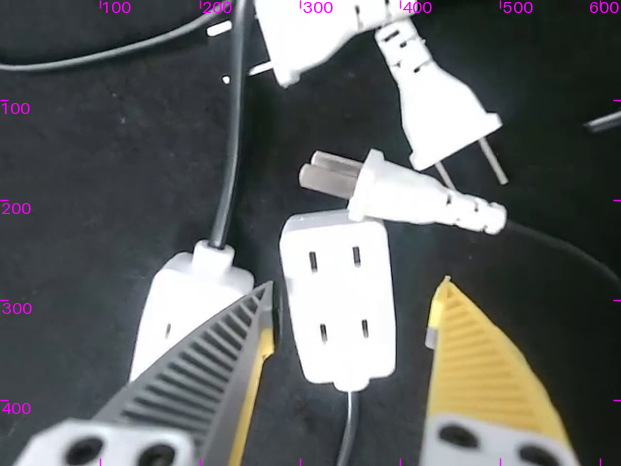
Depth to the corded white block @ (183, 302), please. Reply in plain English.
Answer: The camera is 129 mm from the corded white block @ (183, 302).
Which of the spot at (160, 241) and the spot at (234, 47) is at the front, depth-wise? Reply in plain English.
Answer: Going with the spot at (234, 47).
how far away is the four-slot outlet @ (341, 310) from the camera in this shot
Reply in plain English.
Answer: Estimated at 125 mm.
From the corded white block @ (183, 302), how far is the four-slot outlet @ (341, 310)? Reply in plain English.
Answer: ~46 mm
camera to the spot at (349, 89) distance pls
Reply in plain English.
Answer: 124 mm from the camera.
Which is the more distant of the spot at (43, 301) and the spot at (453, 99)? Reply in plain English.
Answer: I think the spot at (43, 301).
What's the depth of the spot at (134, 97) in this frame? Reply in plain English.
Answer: Roughly 130 mm.
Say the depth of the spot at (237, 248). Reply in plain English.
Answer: Estimated at 142 mm.
